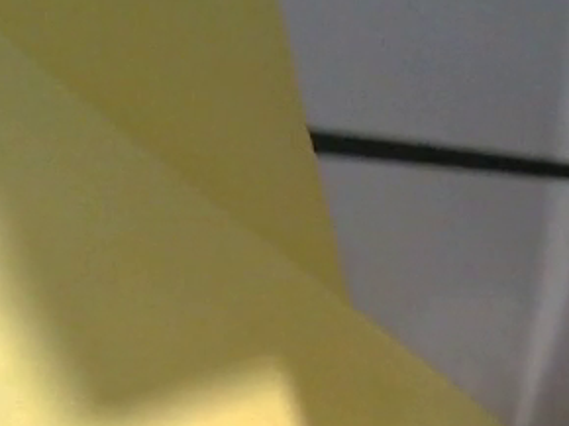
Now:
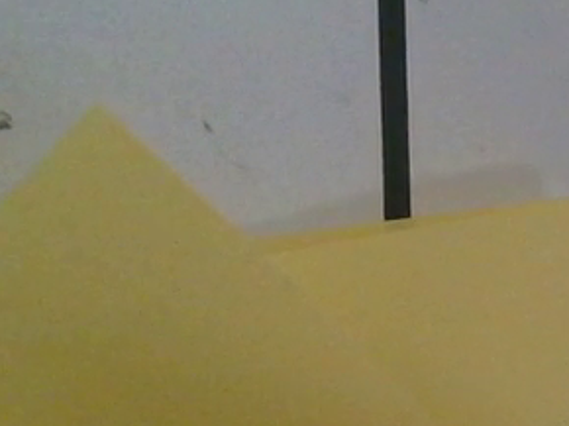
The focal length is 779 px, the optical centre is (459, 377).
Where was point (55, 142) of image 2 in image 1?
out of view
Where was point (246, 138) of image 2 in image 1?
out of view
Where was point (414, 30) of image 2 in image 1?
out of view
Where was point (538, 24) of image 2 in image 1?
out of view
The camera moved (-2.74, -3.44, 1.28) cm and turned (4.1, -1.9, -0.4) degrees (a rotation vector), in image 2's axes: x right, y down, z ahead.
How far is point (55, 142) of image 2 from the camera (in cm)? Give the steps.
Same point in image 1: out of view, so can't triangulate
Depth by eye ≈ 6.5 cm
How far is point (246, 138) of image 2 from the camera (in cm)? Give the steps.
Same point in image 1: out of view, so can't triangulate
Depth by eye ≈ 7.7 cm
